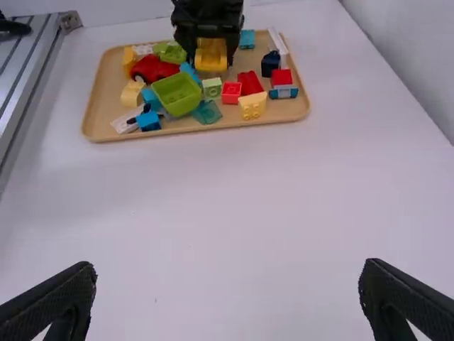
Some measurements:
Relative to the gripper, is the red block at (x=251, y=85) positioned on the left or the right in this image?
Right

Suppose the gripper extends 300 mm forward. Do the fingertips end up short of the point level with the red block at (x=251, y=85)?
Yes

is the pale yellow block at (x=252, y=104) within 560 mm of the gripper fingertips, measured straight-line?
Yes

